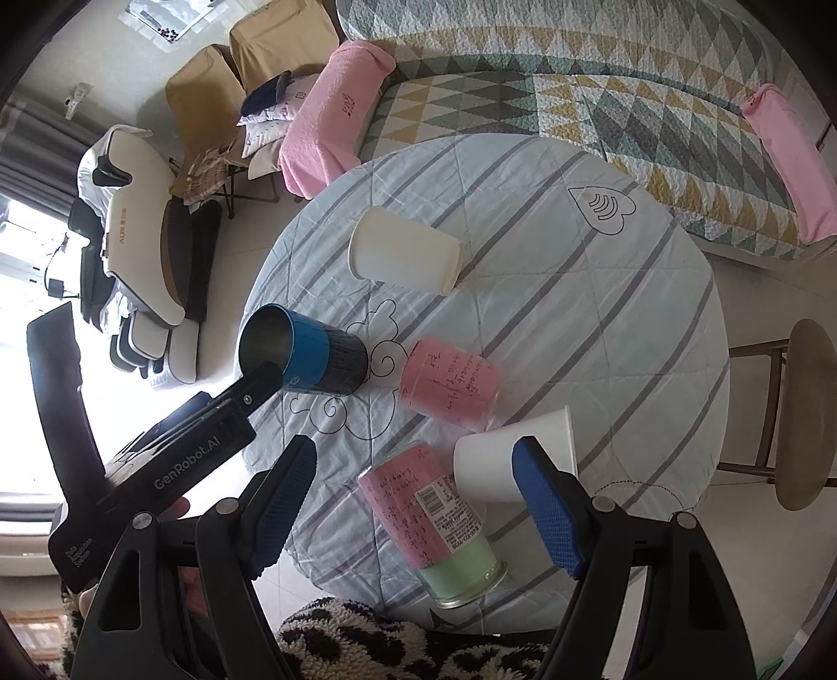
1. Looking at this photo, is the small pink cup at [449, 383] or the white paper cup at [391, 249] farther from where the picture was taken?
the white paper cup
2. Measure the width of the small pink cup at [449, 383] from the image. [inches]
2.7 in
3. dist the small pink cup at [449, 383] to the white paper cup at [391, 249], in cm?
12.1 cm
